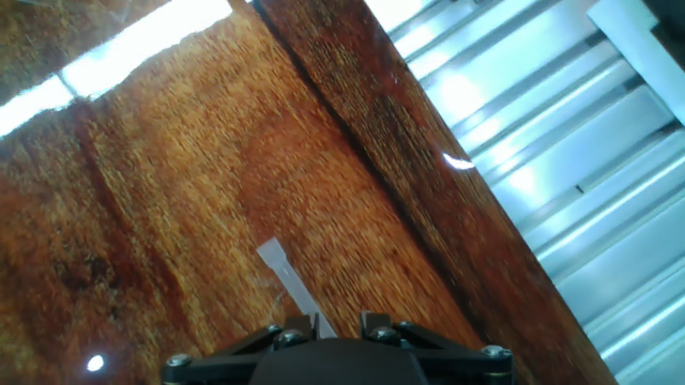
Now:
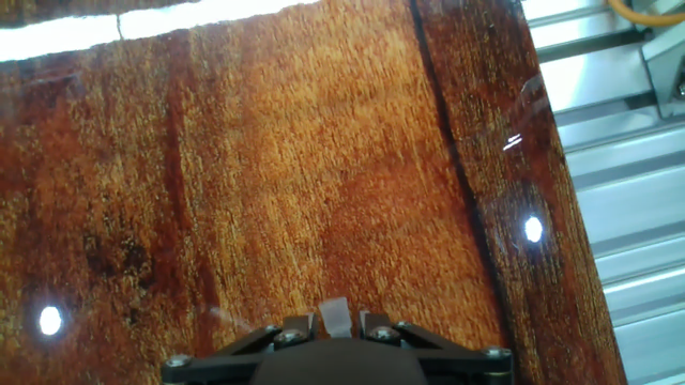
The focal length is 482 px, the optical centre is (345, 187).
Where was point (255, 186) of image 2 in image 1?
[170, 178]
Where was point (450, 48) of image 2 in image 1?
[286, 10]
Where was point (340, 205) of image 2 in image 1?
[244, 169]
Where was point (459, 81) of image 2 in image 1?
[303, 34]
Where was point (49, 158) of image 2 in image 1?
[3, 215]
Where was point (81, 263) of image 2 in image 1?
[60, 287]
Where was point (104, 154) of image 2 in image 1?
[45, 196]
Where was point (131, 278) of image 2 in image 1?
[102, 284]
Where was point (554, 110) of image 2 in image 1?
[388, 30]
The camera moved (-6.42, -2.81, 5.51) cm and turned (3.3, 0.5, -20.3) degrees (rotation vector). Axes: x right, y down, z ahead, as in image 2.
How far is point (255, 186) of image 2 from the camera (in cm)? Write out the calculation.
Same point in image 1: (170, 178)
Lens distortion: small
Without the rotation = (170, 178) rotated by (-3.3, -0.5, 20.3) degrees = (175, 144)
Shift in x = 175 − 255 = -80 px
Pixels from centre = 175 − 345 = -170 px
Depth = (focal length × move right − pixels from centre × move ahead) ÷ shift = (482 × (-6.42) − (-170) × 5.51) ÷ (-80) = (-3094.44 − (-936.7)) ÷ (-80) = -2157.74 ÷ (-80) = 27.0 cm
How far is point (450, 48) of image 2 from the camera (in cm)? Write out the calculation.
Same point in image 1: (286, 10)
Lens distortion: small
Without the rotation = (286, 10) rotated by (-3.3, -0.5, 20.3) degrees = (342, 30)
Shift in x = 342 − 450 = -108 px
Pixels from centre = 342 − 345 = -3 px
Depth = (focal length × move right − pixels from centre × move ahead) ÷ shift = (482 × (-6.42) − (-3) × 5.51) ÷ (-108) = (-3094.44 − (-16.53)) ÷ (-108) = -3077.91 ÷ (-108) = 28.5 cm
